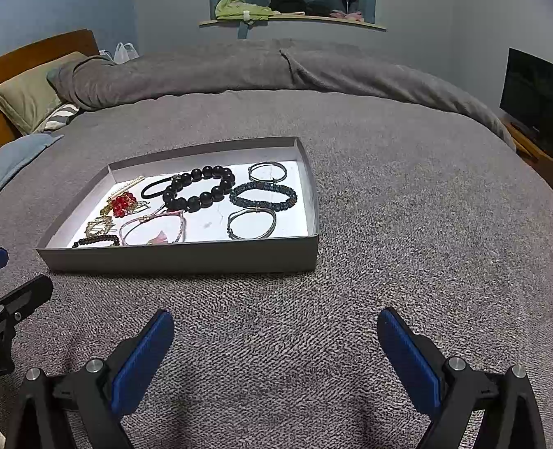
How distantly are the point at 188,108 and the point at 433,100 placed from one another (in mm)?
722

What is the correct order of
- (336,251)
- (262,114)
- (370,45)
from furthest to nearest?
(370,45), (262,114), (336,251)

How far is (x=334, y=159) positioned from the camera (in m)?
0.335

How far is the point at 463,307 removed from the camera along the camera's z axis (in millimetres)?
155

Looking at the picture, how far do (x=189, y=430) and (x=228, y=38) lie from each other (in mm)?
2460

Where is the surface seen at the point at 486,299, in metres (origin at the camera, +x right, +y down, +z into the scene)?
(0.184, 0.061, 0.157)

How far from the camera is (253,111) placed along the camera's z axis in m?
0.528

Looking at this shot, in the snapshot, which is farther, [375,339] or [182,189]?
[182,189]

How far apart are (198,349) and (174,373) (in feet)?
0.077

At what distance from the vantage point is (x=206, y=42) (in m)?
1.784

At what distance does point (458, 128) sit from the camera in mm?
496

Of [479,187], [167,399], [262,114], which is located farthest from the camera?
[262,114]

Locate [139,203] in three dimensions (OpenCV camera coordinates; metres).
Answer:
(-0.172, -0.029, 0.285)

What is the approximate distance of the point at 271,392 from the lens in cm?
12.7

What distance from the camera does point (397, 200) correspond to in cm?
25.9

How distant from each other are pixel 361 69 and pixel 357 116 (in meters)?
0.287

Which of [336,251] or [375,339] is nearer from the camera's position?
[375,339]

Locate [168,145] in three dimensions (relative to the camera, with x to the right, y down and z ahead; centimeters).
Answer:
(-19.5, -14.6, 41.6)

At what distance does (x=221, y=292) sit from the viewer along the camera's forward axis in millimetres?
179

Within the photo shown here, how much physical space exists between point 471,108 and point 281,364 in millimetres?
914

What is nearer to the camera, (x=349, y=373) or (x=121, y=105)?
(x=349, y=373)

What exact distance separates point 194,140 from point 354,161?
278 mm

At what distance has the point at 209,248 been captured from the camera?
0.173 metres
